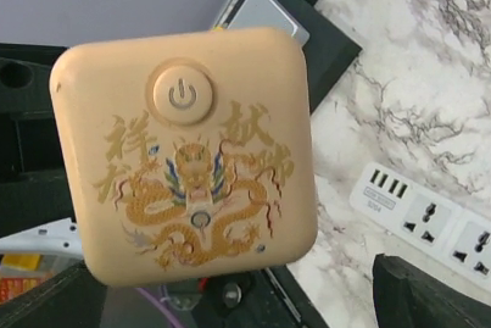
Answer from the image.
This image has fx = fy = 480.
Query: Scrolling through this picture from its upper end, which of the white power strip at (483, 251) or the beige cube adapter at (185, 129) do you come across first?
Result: The beige cube adapter.
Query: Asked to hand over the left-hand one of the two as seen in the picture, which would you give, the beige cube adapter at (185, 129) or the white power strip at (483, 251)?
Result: The beige cube adapter.
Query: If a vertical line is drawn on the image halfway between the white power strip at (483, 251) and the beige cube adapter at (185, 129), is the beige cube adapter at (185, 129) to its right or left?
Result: Left.
